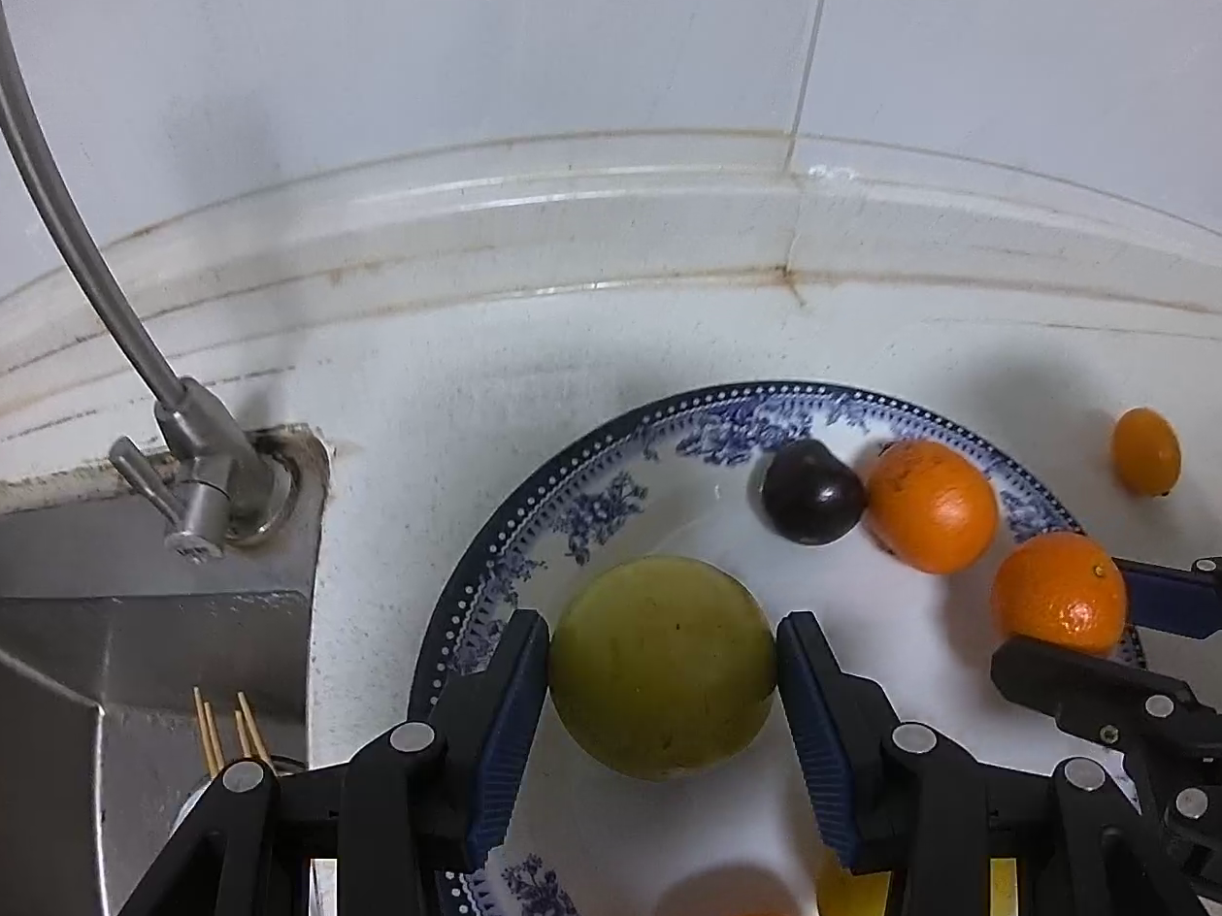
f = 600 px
The physical width of the dark fruit @ (811,495) comes out to 1 inch.
Edge to edge, the large green fruit @ (660,653) spans 2 inches.
Between the large green fruit @ (660,653) and the dark fruit @ (811,495), the one lying at greater depth is the dark fruit.
